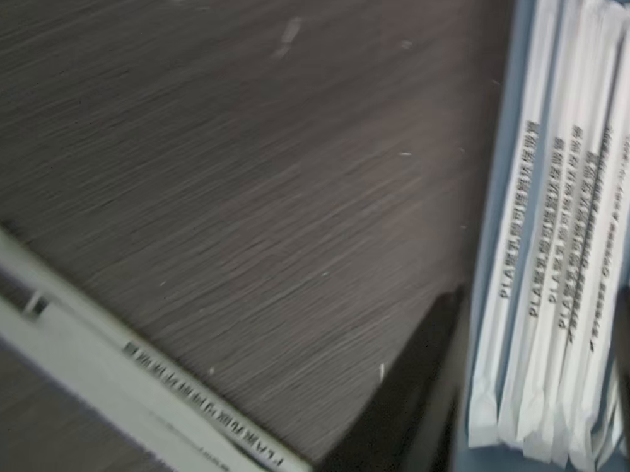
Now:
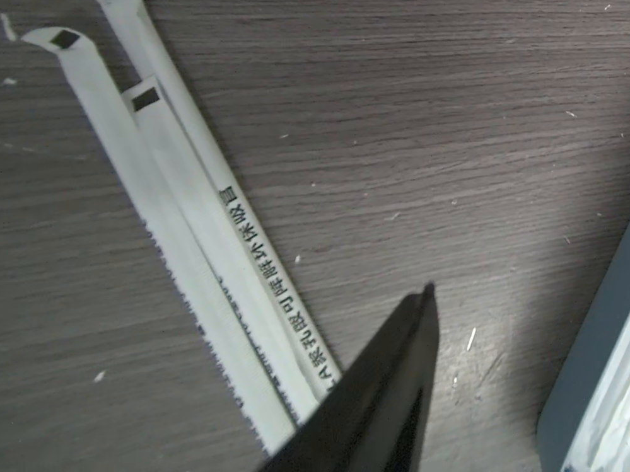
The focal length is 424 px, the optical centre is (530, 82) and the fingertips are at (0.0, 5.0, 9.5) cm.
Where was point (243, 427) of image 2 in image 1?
out of view
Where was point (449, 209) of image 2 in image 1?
[323, 280]
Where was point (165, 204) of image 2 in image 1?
[87, 375]
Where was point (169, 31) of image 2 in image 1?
[40, 246]
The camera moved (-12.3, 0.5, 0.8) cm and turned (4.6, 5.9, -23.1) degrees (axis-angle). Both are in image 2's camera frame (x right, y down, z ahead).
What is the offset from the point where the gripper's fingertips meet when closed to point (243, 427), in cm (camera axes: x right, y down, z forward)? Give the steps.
In image 1: out of view, so can't triangulate
Depth by eye ~ 15.8 cm
Right of the camera ~ -10.8 cm
Down from the camera ~ 12.1 cm
Offset = (right, down, depth) - fingertips = (-10.8, 12.1, 15.8) - (0.0, 5.0, 9.5) = (-10.8, 7.1, 6.3) cm
Between the fingers? no
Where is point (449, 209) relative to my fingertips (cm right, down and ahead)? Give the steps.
In image 1: (323, 280)
Lens distortion: small
With the camera's turn undone = (323, 280) rotated by (-4.6, -5.9, 23.1) degrees = (182, 219)
Disparity in x = 182 - 449 = -267 px
Pixels from centre = 182 - 530 = -348 px
Depth = (focal length * move right - pixels from centre * move ahead) / disparity = (424 * (-12.3) - (-348) * 0.8) / (-267) = (-5215.2 - (-278.4)) / (-267) = -4936.8 / (-267) = 18.5 cm
Right of the camera ~ -3.6 cm
Down from the camera ~ 5.2 cm
Offset = (right, down, depth) - fingertips = (-3.6, 5.2, 18.5) - (0.0, 5.0, 9.5) = (-3.6, 0.2, 9.0) cm
Between the fingers? no
